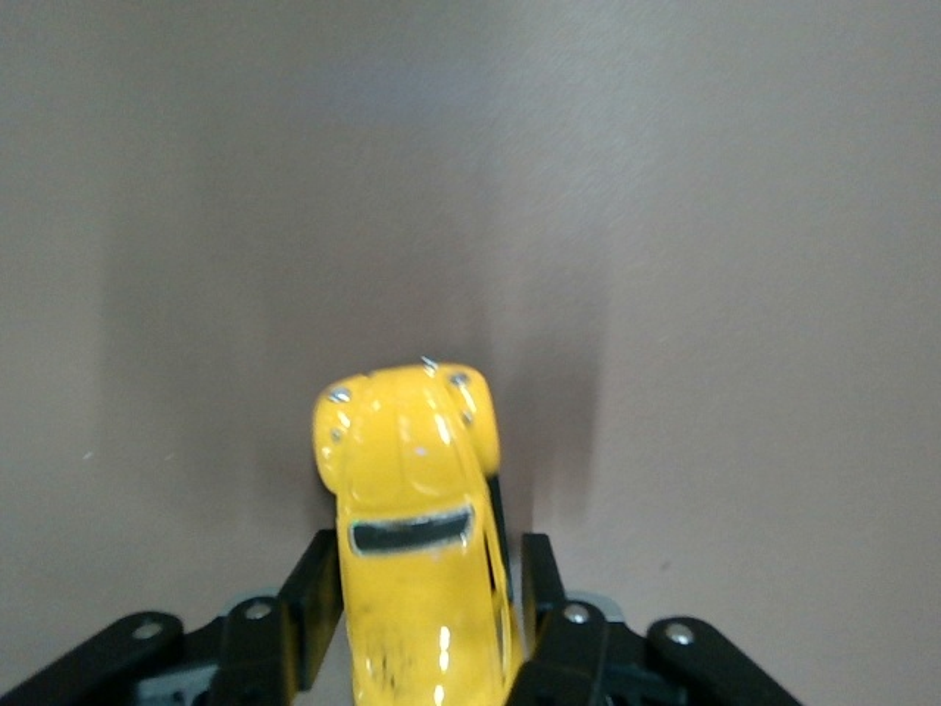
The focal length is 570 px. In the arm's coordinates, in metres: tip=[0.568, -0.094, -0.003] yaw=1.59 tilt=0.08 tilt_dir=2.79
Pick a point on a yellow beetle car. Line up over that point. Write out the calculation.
Yellow beetle car: pixel (412, 515)
Where the gripper would land: (436, 562)
Gap right in the picture ~ -0.005 m
Gap up in the picture ~ 0.024 m
Picture right, in the arm's axes = (cos(yaw), sin(yaw)) = (cos(1.59), sin(1.59)) = (-0.019, 1.000)
Picture up, in the arm's axes = (-sin(yaw), cos(yaw)) = (-1.000, -0.019)
Move = gap right * picture right + gap up * picture up = -0.005 * (-0.019, 1.000) + 0.024 * (-1.000, -0.019) = (-0.024, -0.005) m
Goal = tip + move = (0.568, -0.094) + (-0.024, -0.005) = (0.544, -0.099) m
Distance to move = sqrt((-0.024)**2 + (-0.005)**2) = 0.025 m
Already lined up (within 0.02 m)? 0.025 >= 0.02, so no
